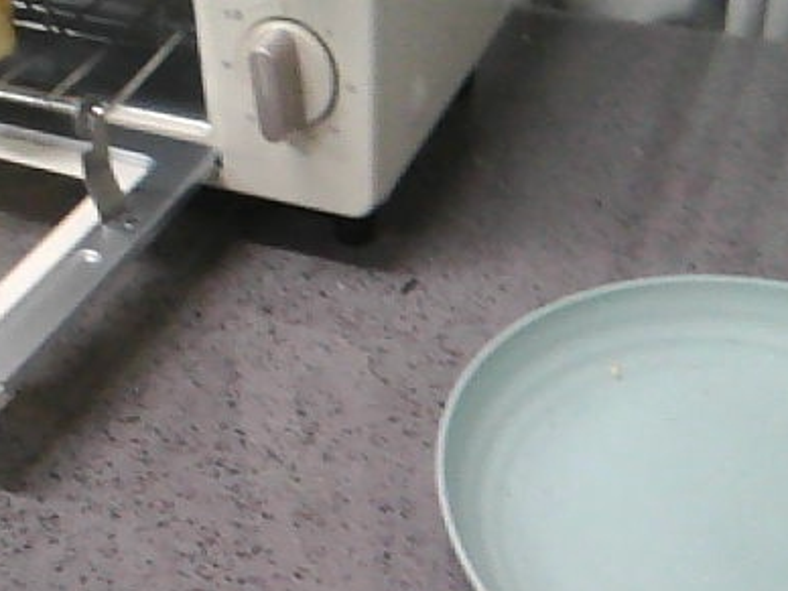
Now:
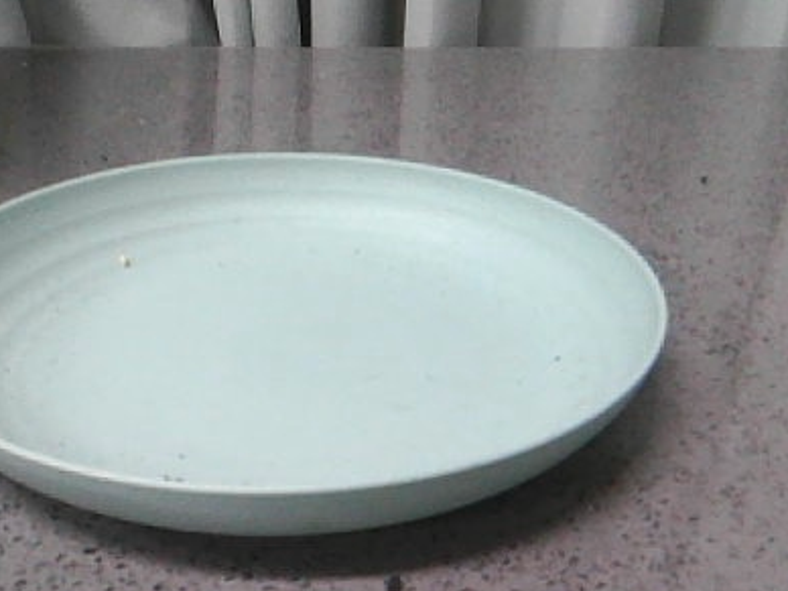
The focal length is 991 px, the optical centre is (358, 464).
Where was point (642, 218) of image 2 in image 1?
out of view
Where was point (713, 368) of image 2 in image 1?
out of view
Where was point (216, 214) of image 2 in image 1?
[715, 334]
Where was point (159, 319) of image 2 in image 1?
[646, 461]
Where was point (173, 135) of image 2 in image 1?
[669, 176]
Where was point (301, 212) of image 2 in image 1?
out of view
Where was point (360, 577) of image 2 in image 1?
out of view
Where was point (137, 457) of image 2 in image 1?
out of view
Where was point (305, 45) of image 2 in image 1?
out of view
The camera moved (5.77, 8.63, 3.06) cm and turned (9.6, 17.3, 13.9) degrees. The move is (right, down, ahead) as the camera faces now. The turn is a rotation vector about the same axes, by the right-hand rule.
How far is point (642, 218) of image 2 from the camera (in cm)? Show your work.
In image 1: out of view, so can't triangulate
Depth by eye ≈ 38.4 cm
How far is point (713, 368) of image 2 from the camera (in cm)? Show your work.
In image 1: out of view, so can't triangulate
Depth by eye ≈ 28.6 cm
